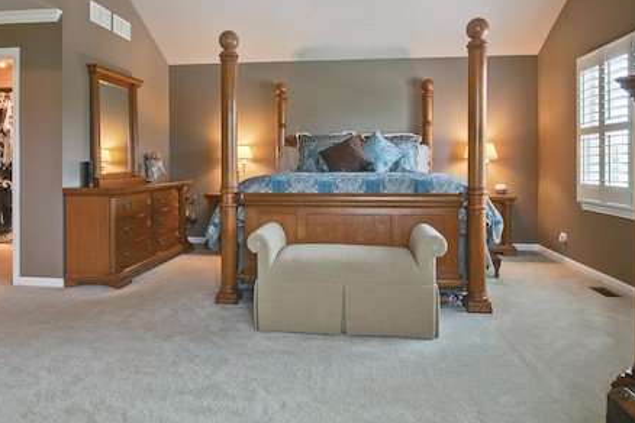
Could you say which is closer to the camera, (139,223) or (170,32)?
(139,223)

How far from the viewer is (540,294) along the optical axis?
3567 mm

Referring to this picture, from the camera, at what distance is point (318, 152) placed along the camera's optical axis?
4646 mm

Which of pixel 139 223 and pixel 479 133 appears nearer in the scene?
pixel 479 133

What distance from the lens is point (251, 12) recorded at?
4.67m

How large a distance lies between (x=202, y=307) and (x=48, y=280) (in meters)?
1.56

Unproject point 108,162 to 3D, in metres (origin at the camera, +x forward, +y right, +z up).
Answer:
(4.08, -2.04, 0.48)

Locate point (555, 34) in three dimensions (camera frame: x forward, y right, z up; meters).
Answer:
(4.68, 2.56, 1.93)

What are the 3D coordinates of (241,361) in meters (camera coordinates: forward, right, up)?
(2.29, -0.40, -0.77)

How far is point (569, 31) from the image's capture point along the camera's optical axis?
4412 millimetres

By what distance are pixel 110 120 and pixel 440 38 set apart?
3.75m

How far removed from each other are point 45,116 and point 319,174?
7.84 ft

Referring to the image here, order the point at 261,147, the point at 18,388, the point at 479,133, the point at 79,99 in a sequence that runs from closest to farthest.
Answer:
the point at 18,388, the point at 479,133, the point at 79,99, the point at 261,147

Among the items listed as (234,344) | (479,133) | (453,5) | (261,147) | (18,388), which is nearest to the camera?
(18,388)

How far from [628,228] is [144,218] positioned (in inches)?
164

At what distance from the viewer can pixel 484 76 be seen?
9.86 ft

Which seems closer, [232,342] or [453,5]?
[232,342]

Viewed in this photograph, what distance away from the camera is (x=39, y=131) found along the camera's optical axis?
11.5 feet

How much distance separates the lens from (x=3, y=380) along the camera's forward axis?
2.03 meters

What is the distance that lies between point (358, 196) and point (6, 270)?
142 inches

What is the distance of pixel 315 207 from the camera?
3.19 meters

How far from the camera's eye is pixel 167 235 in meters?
4.71

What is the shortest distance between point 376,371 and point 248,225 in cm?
148
